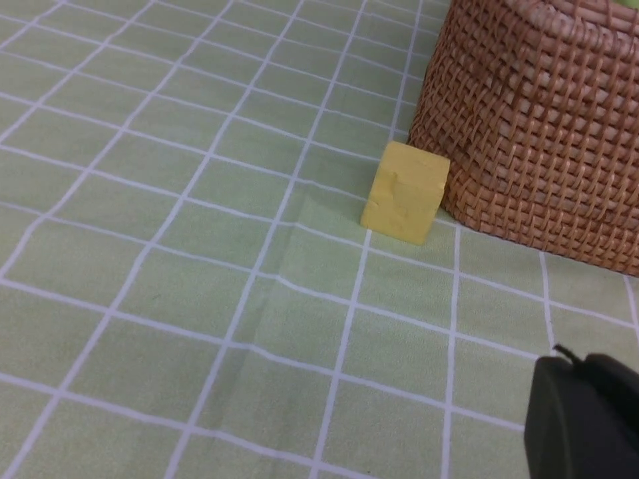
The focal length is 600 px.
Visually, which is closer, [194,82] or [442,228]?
[442,228]

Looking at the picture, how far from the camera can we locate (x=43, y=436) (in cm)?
20.4

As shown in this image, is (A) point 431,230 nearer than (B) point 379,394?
No

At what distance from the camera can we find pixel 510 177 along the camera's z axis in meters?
0.300

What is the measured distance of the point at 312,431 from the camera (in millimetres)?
224

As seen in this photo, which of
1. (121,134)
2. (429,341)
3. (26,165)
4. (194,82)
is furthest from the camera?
(194,82)

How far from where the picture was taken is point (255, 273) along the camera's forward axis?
0.899 ft

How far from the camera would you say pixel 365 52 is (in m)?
0.456

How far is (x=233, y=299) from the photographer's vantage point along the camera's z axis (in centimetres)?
26.1

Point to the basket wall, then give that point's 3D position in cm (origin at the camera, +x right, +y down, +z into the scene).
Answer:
(592,133), at (12.7, -4.9, 27.6)

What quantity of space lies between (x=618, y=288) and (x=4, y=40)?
38.2 cm

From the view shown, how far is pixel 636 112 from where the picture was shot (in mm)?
267

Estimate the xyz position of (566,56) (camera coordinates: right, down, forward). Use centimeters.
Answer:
(10.7, -7.9, 25.9)

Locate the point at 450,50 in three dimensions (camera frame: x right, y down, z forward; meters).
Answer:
(0.068, -0.099, 0.313)

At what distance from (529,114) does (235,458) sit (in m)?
0.196

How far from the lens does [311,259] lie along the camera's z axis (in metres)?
0.287

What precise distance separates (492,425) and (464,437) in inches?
0.58

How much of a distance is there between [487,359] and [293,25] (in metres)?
0.310
